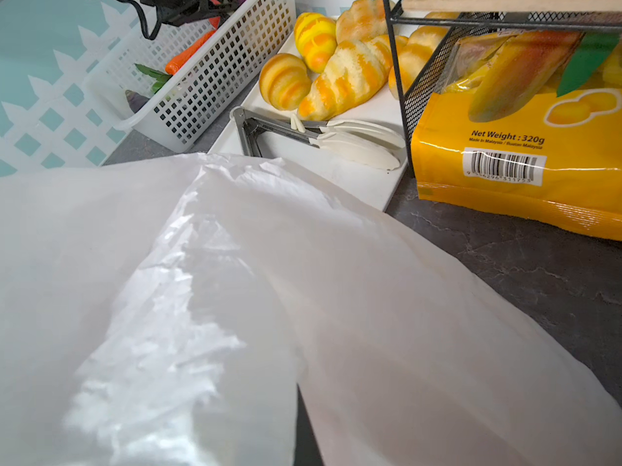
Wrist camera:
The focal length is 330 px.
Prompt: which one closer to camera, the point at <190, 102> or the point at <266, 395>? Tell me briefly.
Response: Looks like the point at <266, 395>.

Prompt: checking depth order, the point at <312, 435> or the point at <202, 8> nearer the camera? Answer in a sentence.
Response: That's the point at <312, 435>.

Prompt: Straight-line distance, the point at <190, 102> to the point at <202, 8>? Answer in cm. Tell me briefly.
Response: ~11.2 centimeters

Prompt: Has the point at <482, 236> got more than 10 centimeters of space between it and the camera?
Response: Yes

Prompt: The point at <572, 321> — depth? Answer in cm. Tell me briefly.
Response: Roughly 24.4 centimeters from the viewpoint.

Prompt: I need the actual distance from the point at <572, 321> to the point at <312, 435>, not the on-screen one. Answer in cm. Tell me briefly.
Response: Around 24.3 centimeters.

